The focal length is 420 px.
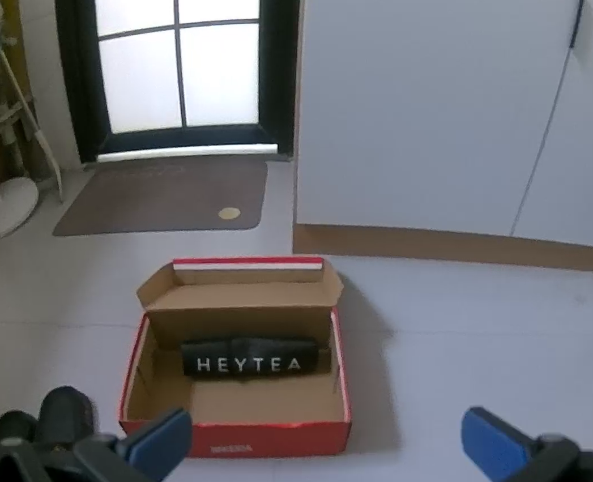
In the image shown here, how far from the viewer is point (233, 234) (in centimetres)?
95.5

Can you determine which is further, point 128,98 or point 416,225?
point 128,98

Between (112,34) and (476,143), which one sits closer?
(476,143)

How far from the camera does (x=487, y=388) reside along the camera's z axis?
61.9 cm

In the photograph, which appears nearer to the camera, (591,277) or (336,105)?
(336,105)

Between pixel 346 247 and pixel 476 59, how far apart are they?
45.6 centimetres

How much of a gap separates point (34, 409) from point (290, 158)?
3.139 ft

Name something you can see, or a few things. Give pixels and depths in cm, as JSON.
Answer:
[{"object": "black shopping bag", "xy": [253, 361], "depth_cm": 61.7}, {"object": "open red shoebox", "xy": [267, 437], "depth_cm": 49.2}, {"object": "door mat", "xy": [165, 196], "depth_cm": 109.4}]

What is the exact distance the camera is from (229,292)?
0.77m

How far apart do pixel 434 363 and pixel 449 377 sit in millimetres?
37

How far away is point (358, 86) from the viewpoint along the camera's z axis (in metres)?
0.66

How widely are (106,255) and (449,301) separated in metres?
0.76

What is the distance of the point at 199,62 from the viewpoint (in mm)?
1128

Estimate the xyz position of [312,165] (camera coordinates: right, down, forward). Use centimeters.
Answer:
(2.7, -13.7, 75.4)

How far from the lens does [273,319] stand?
63.2 centimetres

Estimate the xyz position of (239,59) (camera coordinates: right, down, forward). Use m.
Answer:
(-0.168, -0.528, 1.126)

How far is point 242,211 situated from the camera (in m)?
1.03

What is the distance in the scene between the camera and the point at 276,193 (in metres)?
1.10
